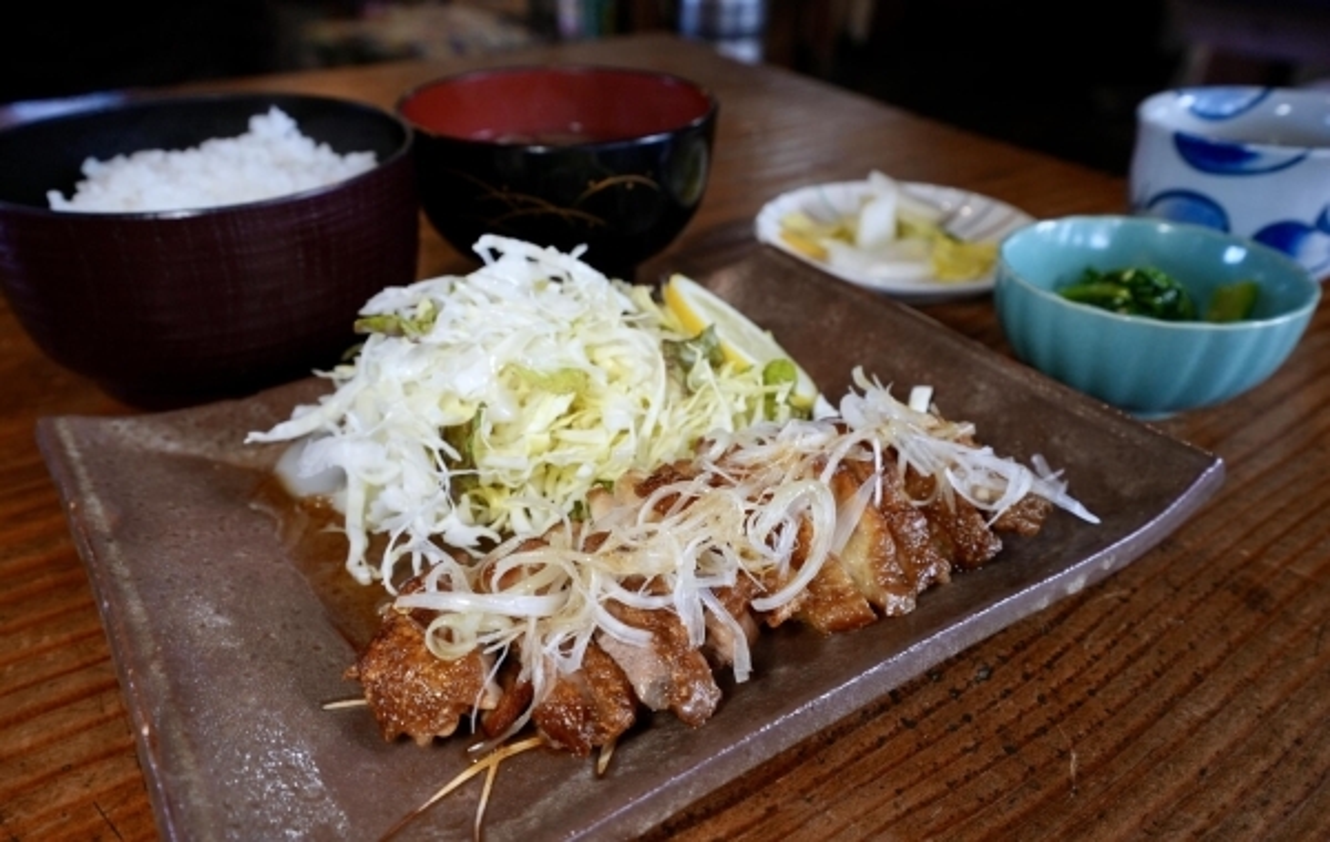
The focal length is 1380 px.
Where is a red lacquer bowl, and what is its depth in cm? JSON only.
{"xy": [564, 158], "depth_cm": 45.3}
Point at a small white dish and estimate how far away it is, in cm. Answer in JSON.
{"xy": [852, 198], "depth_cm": 57.8}
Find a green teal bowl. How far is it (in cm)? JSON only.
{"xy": [1142, 342], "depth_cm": 41.9}
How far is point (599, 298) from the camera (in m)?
0.435
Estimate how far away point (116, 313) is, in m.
0.404
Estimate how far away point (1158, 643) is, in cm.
36.2
